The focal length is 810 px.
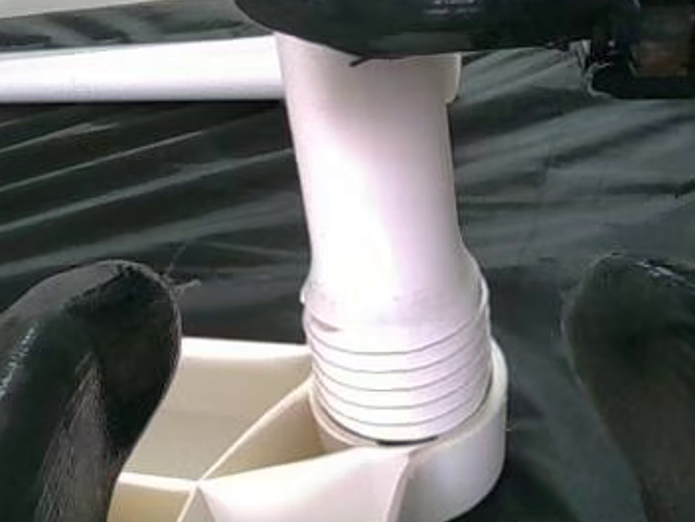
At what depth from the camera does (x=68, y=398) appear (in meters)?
0.069

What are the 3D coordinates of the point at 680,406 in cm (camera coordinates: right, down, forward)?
(3.2, 1.4, 7.8)

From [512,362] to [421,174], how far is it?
0.398ft

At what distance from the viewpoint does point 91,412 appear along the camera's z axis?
75 millimetres

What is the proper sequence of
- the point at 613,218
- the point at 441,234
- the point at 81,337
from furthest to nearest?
the point at 613,218 > the point at 441,234 > the point at 81,337

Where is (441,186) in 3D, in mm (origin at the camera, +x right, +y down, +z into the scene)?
(26, -20, 222)

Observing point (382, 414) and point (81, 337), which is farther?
point (382, 414)

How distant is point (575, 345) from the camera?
104mm

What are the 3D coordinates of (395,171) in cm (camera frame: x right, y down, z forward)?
(1.2, -2.4, 20.9)

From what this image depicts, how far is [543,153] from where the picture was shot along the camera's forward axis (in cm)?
43.7

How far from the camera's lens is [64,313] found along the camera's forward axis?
0.078 meters

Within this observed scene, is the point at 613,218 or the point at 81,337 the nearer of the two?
the point at 81,337

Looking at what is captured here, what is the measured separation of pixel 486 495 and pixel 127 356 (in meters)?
0.203

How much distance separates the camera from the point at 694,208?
1.225ft

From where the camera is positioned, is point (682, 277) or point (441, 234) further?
point (441, 234)

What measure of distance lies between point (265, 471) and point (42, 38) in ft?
2.040

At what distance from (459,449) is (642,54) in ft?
0.486

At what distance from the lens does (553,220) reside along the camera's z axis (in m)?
0.387

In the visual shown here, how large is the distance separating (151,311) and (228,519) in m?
0.165

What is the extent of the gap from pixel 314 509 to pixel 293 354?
5.5 cm

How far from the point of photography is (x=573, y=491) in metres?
0.260

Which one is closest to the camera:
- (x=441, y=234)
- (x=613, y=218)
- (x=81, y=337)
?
(x=81, y=337)

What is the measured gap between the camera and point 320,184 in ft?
0.709
